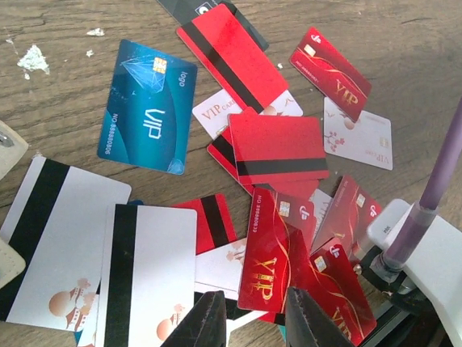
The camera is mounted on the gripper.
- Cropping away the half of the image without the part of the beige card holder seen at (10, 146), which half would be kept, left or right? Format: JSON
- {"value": "left"}
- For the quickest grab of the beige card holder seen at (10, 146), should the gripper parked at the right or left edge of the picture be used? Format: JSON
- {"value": "left"}
